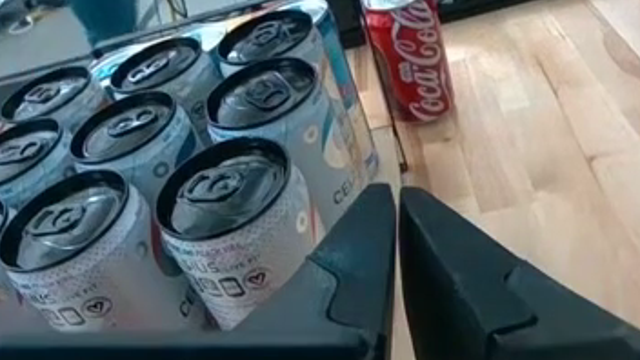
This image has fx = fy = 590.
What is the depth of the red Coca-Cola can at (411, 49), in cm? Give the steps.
Real span ~ 5.7 cm
Opposite edges: (376, 56), (442, 43)
Span in pixels = sqrt((442 - 376)**2 + (56 - 43)**2) = 67 px
Distance = focal length * real span / span in pixels = 590 * 5.7 / 67 = 50.2 cm
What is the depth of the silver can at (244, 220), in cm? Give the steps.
Real span ~ 5.3 cm
Opposite edges: (180, 265), (303, 180)
Span in pixels = sqrt((303 - 180)**2 + (265 - 180)**2) = 150 px
Distance = focal length * real span / span in pixels = 590 * 5.3 / 150 = 20.8 cm
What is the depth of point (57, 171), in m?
0.280
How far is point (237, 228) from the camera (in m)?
0.200
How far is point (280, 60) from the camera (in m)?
0.284
